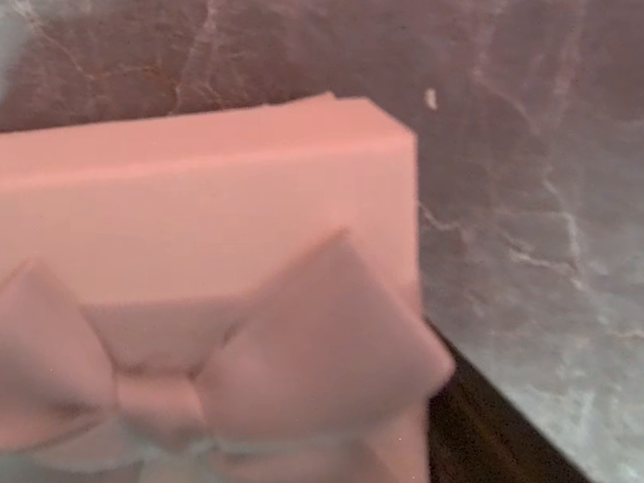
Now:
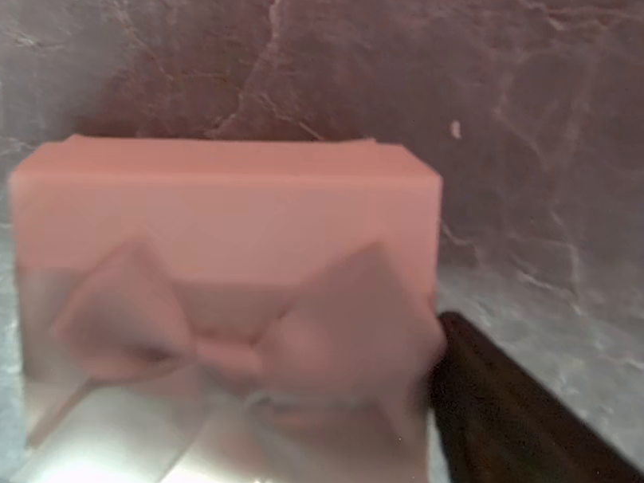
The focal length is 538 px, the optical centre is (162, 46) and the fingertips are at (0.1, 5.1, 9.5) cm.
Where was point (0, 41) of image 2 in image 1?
out of view
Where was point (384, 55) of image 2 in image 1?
[342, 21]
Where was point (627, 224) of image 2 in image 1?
[627, 182]
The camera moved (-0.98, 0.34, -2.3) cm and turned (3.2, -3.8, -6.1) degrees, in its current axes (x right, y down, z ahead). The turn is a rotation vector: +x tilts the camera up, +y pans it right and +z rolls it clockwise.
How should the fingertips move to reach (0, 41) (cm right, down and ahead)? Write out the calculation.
In image 1: out of view, so can't triangulate
Depth ≈ 13.3 cm
Right of the camera = (x − centre x) × depth ÷ focal length = (0 − 162) × 13.3 ÷ 538 = -4.0 cm
Down from the camera = (y − centre y) × depth ÷ focal length = (41 − 46) × 13.3 ÷ 538 = -0.1 cm
From the fingertips = (right, down, depth) − fingertips = (-4.0, -0.1, 13.3) − (0.1, 5.1, 9.5) = (-4.1, -5.2, 3.8) cm
Is that point where the fingertips would close? no
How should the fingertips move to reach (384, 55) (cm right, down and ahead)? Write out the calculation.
In image 1: (342, 21)
Lens distortion: small, but non-square pixels can throw off triangulation
Depth ≈ 12.4 cm
Right of the camera = (x − centre x) × depth ÷ focal length = (384 − 162) × 12.4 ÷ 538 = 5.1 cm
Down from the camera = (y − centre y) × depth ÷ focal length = (55 − 46) × 12.4 ÷ 538 = 0.2 cm
From the fingertips = (right, down, depth) − fingertips = (5.1, 0.2, 12.4) − (0.1, 5.1, 9.5) = (5.0, -4.9, 2.9) cm
Is that point where the fingertips would close? no
